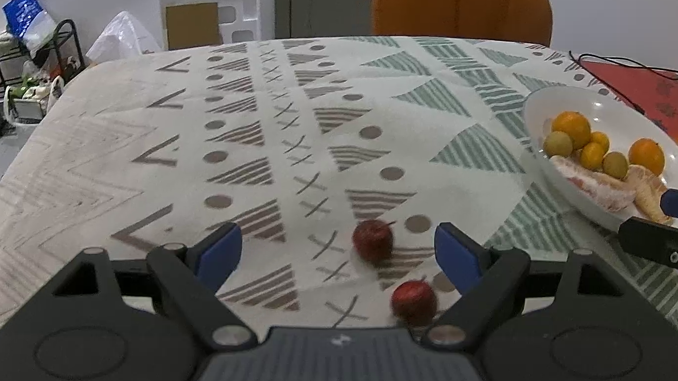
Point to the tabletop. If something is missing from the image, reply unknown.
(x=122, y=132)
